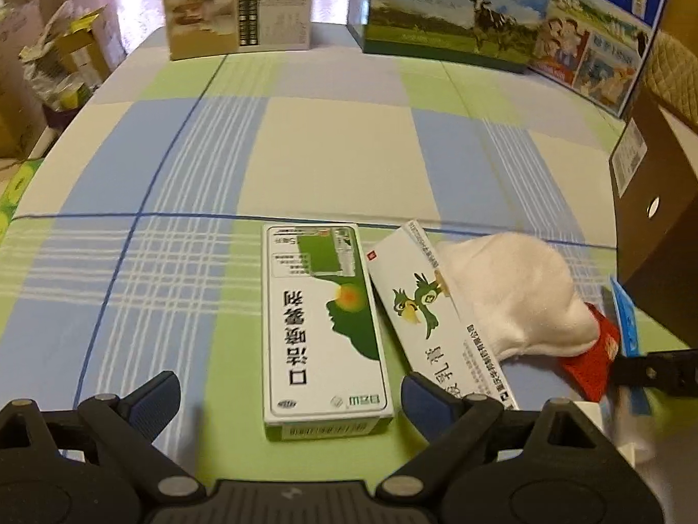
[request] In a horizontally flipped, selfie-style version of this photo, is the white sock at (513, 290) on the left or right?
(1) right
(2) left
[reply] 2
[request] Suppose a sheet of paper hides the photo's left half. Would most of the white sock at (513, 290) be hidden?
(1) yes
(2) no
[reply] 2
